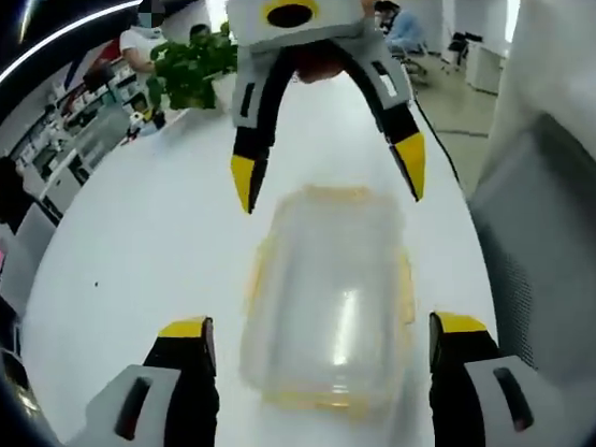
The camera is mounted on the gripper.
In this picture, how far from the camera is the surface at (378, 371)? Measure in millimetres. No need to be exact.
~163 mm
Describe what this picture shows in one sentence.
A wide-angle view from a gripper camera shows a clear plastic container with yellowish clips on a white table, with gripper fingers around it and a plant and people in a lab-like room behind.
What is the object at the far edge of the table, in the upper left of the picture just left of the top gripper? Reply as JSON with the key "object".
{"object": "green leafy plant"}
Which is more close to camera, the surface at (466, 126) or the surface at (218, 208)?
the surface at (218, 208)
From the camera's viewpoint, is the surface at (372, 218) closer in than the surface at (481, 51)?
yep
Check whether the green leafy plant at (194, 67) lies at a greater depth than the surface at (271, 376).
yep
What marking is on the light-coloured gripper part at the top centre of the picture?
A yellow ring around a black oval
